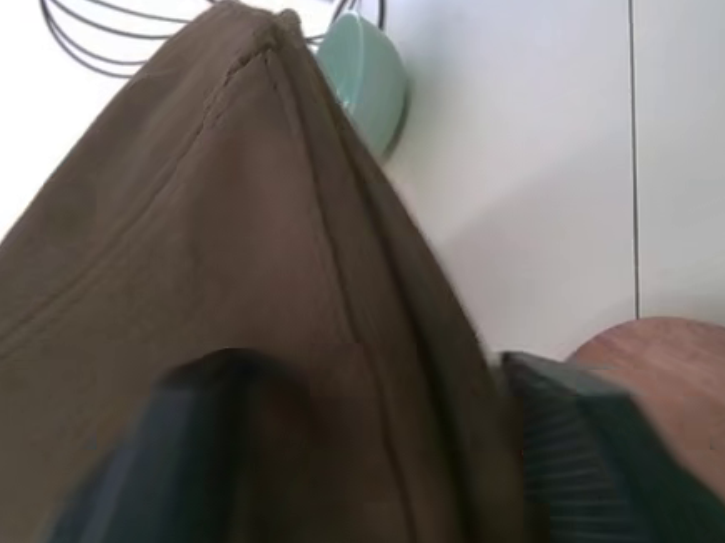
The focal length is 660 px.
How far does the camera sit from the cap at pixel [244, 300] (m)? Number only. 0.100
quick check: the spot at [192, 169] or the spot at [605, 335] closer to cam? spot at [192, 169]
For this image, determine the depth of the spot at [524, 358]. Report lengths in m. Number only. 0.092
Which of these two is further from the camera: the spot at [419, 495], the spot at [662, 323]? spot at [662, 323]
